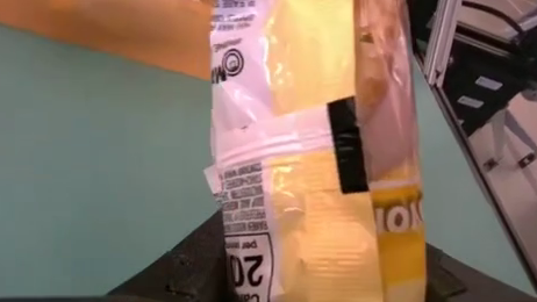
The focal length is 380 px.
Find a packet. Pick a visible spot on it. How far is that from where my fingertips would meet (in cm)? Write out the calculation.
Where the fingertips would meet: at (295, 220), depth ≈ 11.0 cm
Packet: at (312, 174), depth ≈ 6.5 cm
Ahead = object depth − fingertip depth = 6.5 − 11.0 = -4.5 cm
Right of the fingertips ≈ -0.1 cm
Down from the fingertips ≈ -1.6 cm
Straight-line distance = √(ahead² + right² + down²) = √((-4.5)² + (-0.1)² + (-1.6)²) = 4.8 cm
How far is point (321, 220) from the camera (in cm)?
6.3
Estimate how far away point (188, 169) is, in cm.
24.0
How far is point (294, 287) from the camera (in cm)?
6.5
